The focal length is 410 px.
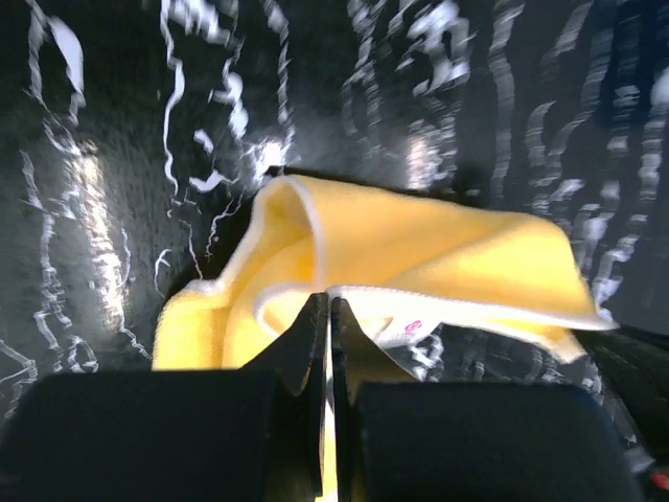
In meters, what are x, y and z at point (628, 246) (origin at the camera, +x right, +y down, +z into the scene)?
(0.250, -0.007, 0.344)

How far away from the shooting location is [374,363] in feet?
0.277

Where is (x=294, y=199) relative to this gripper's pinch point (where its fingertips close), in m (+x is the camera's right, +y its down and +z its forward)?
(-0.019, -0.048, 0.060)

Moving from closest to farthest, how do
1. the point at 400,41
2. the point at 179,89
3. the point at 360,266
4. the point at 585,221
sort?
the point at 360,266
the point at 179,89
the point at 400,41
the point at 585,221

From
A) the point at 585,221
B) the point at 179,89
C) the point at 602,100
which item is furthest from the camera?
the point at 585,221

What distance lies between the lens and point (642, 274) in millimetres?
361

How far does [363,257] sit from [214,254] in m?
0.098

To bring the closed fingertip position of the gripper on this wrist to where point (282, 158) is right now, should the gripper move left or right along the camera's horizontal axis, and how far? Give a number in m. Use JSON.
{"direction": "left", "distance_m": 0.028}

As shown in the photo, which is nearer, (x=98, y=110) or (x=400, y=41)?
(x=98, y=110)

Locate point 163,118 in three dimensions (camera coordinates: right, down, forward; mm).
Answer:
(-87, -69, 204)

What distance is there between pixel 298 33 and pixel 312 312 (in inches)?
6.37

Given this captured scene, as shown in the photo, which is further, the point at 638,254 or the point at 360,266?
the point at 638,254

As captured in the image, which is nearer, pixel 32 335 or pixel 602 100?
pixel 32 335

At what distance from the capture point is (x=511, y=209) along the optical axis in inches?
11.50

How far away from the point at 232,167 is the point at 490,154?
0.169 meters

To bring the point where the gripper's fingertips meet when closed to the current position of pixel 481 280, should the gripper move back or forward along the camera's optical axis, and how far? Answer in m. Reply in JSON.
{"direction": "forward", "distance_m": 0.042}

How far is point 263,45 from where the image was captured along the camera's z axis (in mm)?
209

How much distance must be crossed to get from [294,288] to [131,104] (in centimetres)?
12.3

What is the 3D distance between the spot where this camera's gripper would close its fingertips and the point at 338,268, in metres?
0.027

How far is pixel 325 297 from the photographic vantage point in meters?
0.138

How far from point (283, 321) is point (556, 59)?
0.804ft

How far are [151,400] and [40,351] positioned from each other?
242 mm

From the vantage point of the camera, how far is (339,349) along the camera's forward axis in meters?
0.093

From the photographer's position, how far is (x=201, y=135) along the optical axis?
0.213 meters

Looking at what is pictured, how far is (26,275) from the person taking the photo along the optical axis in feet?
0.677

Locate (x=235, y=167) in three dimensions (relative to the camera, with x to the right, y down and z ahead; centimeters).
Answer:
(-5.5, -4.8, 22.3)

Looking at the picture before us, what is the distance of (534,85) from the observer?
0.266m
